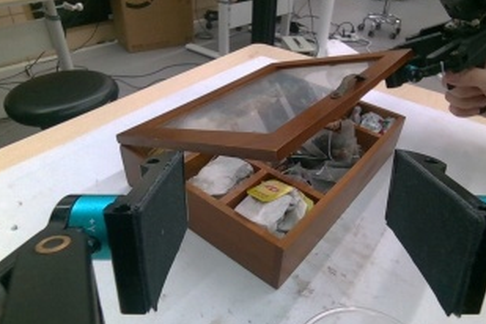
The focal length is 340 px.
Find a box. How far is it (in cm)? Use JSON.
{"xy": [153, 13], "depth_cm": 236.9}
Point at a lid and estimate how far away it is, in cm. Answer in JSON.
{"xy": [257, 118], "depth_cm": 27.8}
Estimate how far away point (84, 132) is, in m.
0.44
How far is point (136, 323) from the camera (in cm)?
24.3
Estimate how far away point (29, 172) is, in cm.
36.7
